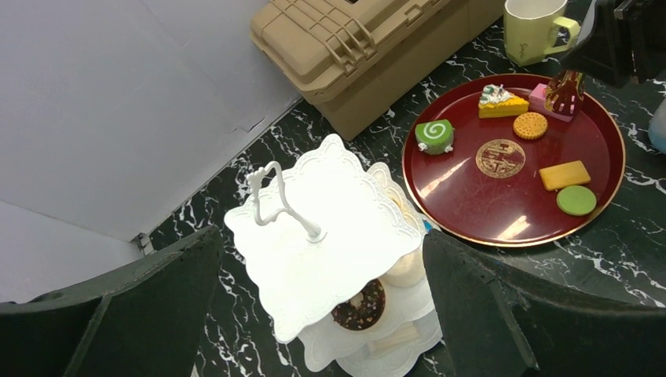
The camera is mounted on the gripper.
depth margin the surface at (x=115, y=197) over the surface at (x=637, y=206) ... 0.25 meters
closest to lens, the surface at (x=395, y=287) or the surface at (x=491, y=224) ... the surface at (x=395, y=287)
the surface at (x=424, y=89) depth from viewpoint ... 0.65 meters
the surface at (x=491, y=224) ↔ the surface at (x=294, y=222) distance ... 0.33 meters
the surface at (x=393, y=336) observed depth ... 0.47 meters
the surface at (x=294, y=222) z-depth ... 0.32 meters
